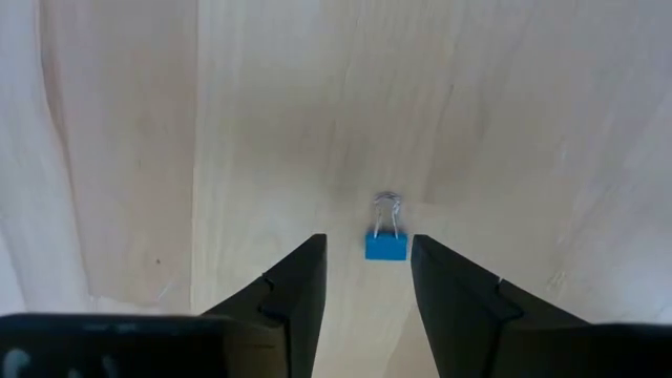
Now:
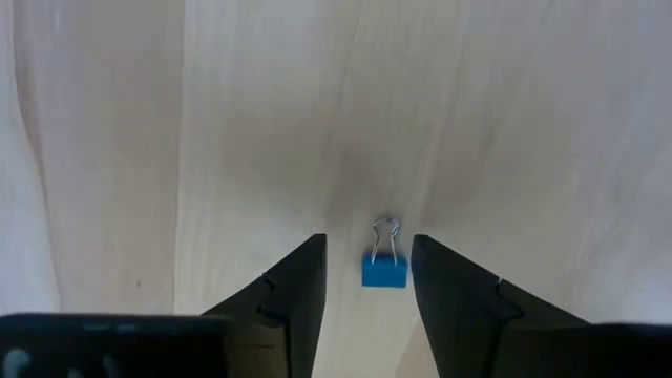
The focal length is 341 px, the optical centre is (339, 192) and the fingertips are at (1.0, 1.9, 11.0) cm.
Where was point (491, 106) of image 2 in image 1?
[485, 94]
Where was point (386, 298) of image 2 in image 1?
[389, 271]
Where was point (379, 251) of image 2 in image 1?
[381, 226]
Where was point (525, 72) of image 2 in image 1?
[516, 62]
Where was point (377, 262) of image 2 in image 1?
[379, 236]
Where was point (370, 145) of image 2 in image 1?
[371, 130]
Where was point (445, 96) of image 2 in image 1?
[441, 84]
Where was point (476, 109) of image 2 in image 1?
[470, 97]
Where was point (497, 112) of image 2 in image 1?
[490, 100]
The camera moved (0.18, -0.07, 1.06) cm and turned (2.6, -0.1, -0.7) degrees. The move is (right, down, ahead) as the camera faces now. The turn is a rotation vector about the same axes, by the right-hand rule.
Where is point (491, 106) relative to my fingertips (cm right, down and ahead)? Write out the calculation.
Same point in image 1: (485, 94)
Lens distortion: small
Corrected for the turn = (485, 94) rotated by (-2.6, 0.1, 0.7) degrees = (485, 112)
Disparity in x = 485 - 491 = -6 px, too small to triangulate
Depth by eye ≈ 10.3 cm
Right of the camera = (x - centre x) · depth / focal length = (491 - 339) · 10.3 / 341 = 4.6 cm
Down from the camera = (y - centre y) · depth / focal length = (106 - 192) · 10.3 / 341 = -2.6 cm
Offset = (right, down, depth) - fingertips = (4.6, -2.6, 10.3) - (1.0, 1.9, 11.0) = (3.6, -4.5, -0.7) cm
Would the fingertips close on that exact spot? no
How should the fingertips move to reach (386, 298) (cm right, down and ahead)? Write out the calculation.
Same point in image 1: (389, 271)
Lens distortion: small
Corrected for the turn = (389, 271) rotated by (-2.6, 0.1, 0.7) degrees = (389, 288)
Disparity in y = 288 - 298 = -10 px
Pixels from centre = 288 - 192 = 96 px
Depth = (focal length · move down - pixels from centre · move ahead) / disparity = (341 · (-0.07) - 96 · 1.06) / (-10) = (-23.87 - 101.76) / (-10) = -125.63 / (-10) = 12.6 cm
Right of the camera = (x - centre x) · depth / focal length = (386 - 339) · 12.6 / 341 = 1.7 cm
Down from the camera = (y - centre y) · depth / focal length = (298 - 192) · 12.6 / 341 = 3.9 cm
Offset = (right, down, depth) - fingertips = (1.7, 3.9, 12.6) - (1.0, 1.9, 11.0) = (0.7, 2.0, 1.6) cm
Would the fingertips close on that exact spot? no
